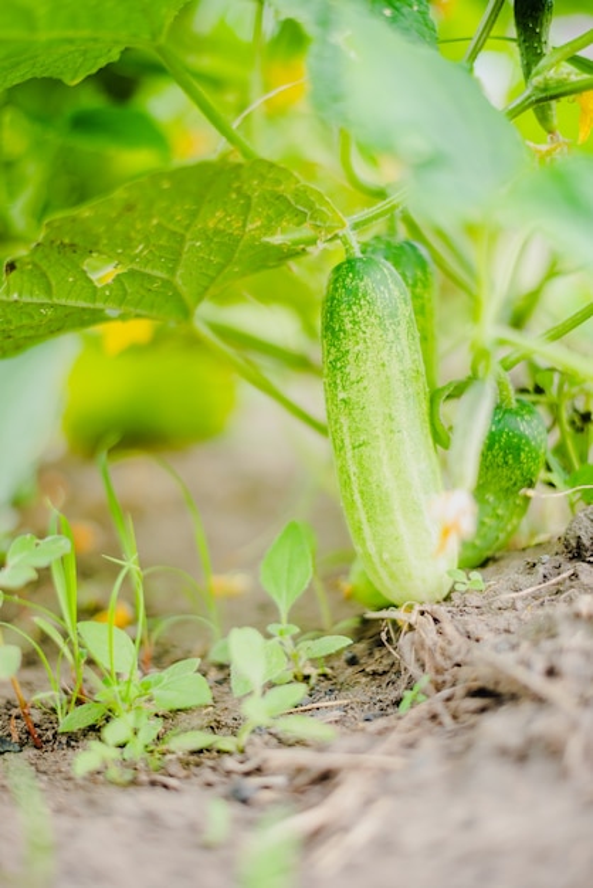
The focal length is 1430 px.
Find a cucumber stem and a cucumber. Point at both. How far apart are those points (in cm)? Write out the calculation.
Cucumber stem: at (256, 376), depth ≈ 60.1 cm
Cucumber: at (382, 430), depth ≈ 49.5 cm
Difference across the image ≈ 5.2 cm
Depth difference = 60.1 - 49.5 = 10.6 cm
Straight-line distance = √(difference across the image² + depth difference²) = √(5.2² + 10.6²) = 11.8 cm
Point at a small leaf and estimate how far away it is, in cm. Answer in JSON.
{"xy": [288, 566], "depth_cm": 50.3}
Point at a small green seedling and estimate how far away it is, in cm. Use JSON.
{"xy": [257, 698], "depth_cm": 42.3}
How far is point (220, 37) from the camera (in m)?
0.793
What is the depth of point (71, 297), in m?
0.531
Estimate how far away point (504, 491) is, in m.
0.529
